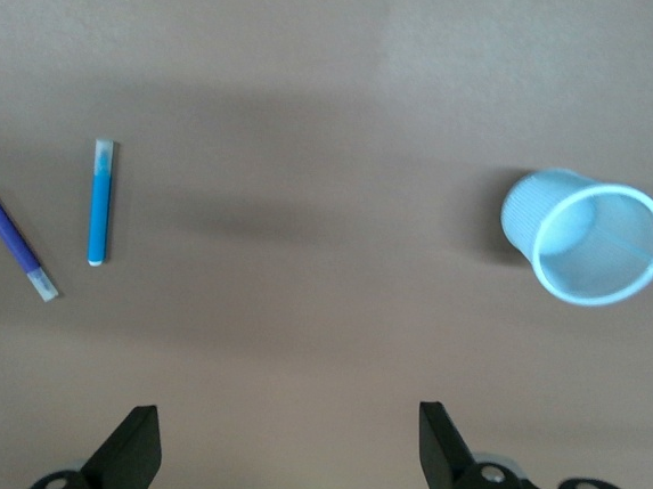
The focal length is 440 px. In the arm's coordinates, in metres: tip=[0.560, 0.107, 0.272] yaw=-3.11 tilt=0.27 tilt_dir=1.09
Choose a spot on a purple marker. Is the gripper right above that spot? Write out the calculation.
Purple marker: pixel (16, 244)
Where the gripper would land: (344, 213)
Gap right in the picture ≈ -0.345 m
Gap up in the picture ≈ -0.038 m
Picture right, in the arm's axes = (cos(yaw), sin(yaw)) = (cos(-3.11), sin(-3.11)) = (-1.000, -0.032)
Picture up, in the arm's axes = (-sin(yaw), cos(yaw)) = (0.032, -1.000)
Move = gap right · picture right + gap up · picture up = -0.345 · (-1.000, -0.032) + (-0.038) · (0.032, -1.000) = (0.344, 0.049) m
Target = tip + move = (0.560, 0.107) + (0.344, 0.049) = (0.904, 0.156) m
Length of the move = √(0.344² + 0.049²) = 0.347 m
Lined up (within 0.02 m)? 0.347 ≥ 0.02, so no
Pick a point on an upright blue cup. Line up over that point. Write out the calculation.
Upright blue cup: pixel (585, 237)
Where the gripper would land: (344, 213)
Gap right in the picture ≈ 0.219 m
Gap up in the picture ≈ -0.016 m
Picture right, in the arm's axes = (cos(yaw), sin(yaw)) = (cos(-3.11), sin(-3.11)) = (-1.000, -0.032)
Picture up, in the arm's axes = (-sin(yaw), cos(yaw)) = (0.032, -1.000)
Move = gap right · picture right + gap up · picture up = 0.219 · (-1.000, -0.032) + (-0.016) · (0.032, -1.000) = (-0.220, 0.009) m
Target = tip + move = (0.560, 0.107) + (-0.220, 0.009) = (0.340, 0.116) m
Length of the move = √((-0.220)² + 0.009²) = 0.220 m
Lined up before the move (within 0.02 m)? 0.220 ≥ 0.02, so no
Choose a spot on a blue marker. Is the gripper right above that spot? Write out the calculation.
Blue marker: pixel (99, 203)
Where the gripper would land: (344, 213)
Gap right in the picture ≈ -0.240 m
Gap up in the picture ≈ 0.009 m
Picture right, in the arm's axes = (cos(yaw), sin(yaw)) = (cos(-3.11), sin(-3.11)) = (-1.000, -0.032)
Picture up, in the arm's axes = (-sin(yaw), cos(yaw)) = (0.032, -1.000)
Move = gap right · picture right + gap up · picture up = -0.240 · (-1.000, -0.032) + 0.009 · (0.032, -1.000) = (0.240, -0.001) m
Target = tip + move = (0.560, 0.107) + (0.240, -0.001) = (0.800, 0.106) m
Length of the move = √(0.240² + (-0.001)²) = 0.240 m
Lined up (within 0.02 m)? 0.240 ≥ 0.02, so no
